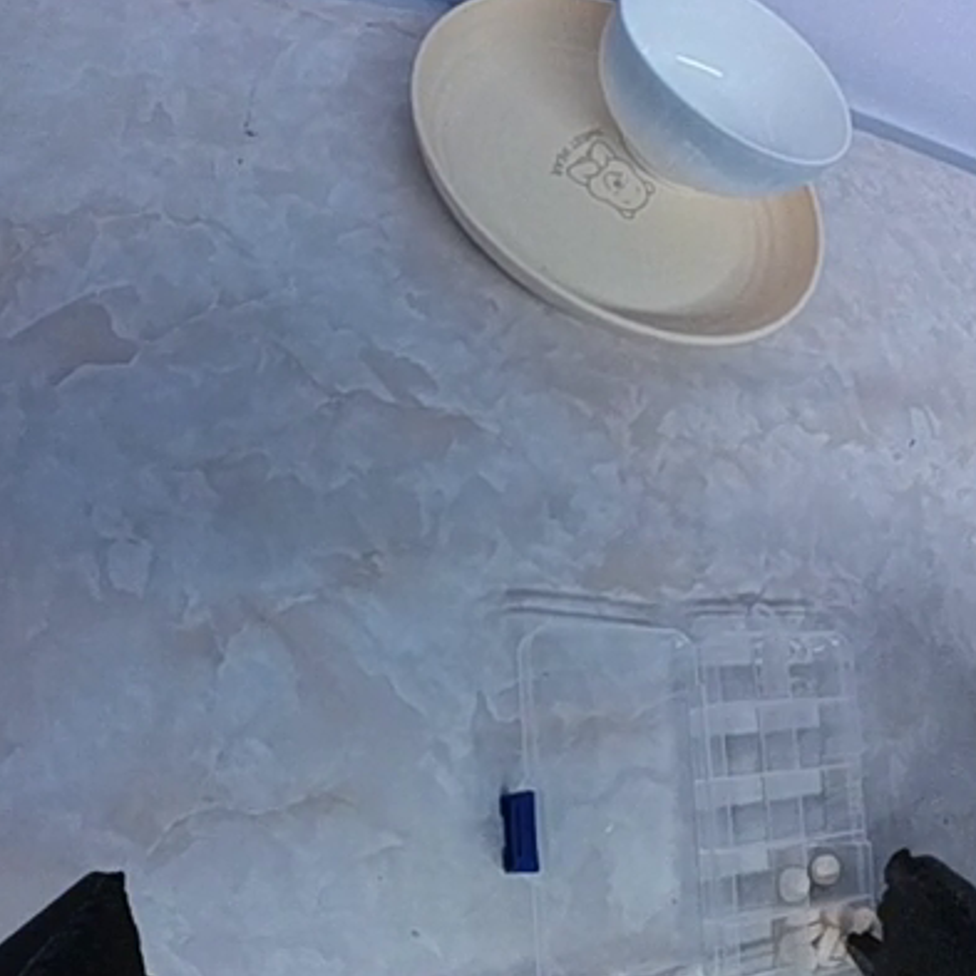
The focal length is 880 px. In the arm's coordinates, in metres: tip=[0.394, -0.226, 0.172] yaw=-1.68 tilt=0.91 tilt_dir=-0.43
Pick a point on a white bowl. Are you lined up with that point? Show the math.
White bowl: pixel (758, 110)
Spot straight below the gripper: (296, 871)
Offset right in the image ~ 0.182 m
Offset up in the image ~ 0.320 m
Image right, in the arm's axes = (cos(yaw), sin(yaw)) = (cos(-1.68), sin(-1.68)) = (-0.109, -0.994)
Image up, in the arm's axes = (-sin(yaw), cos(yaw)) = (0.994, -0.109)
Move = offset right * image right + offset up * image up = 0.182 * (-0.109, -0.994) + 0.320 * (0.994, -0.109) = (0.298, -0.216) m
New position = tip + move = (0.394, -0.226) + (0.298, -0.216) = (0.692, -0.442) m
Length of the move = sqrt(0.298**2 + (-0.216)**2) = 0.368 m
Lined up (within 0.02 m)? 0.368 >= 0.02, so no
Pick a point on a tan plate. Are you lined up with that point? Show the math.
Tan plate: pixel (641, 254)
Spot straight below the gripper: (296, 871)
Offset right in the image ~ 0.129 m
Offset up in the image ~ 0.240 m
Image right, in the arm's axes = (cos(yaw), sin(yaw)) = (cos(-1.68), sin(-1.68)) = (-0.109, -0.994)
Image up, in the arm's axes = (-sin(yaw), cos(yaw)) = (0.994, -0.109)
Move = offset right * image right + offset up * image up = 0.129 * (-0.109, -0.994) + 0.240 * (0.994, -0.109) = (0.224, -0.154) m
New position = tip + move = (0.394, -0.226) + (0.224, -0.154) = (0.618, -0.380) m
Length of the move = sqrt(0.224**2 + (-0.154)**2) = 0.272 m
Lined up (within 0.02 m)? 0.272 >= 0.02, so no
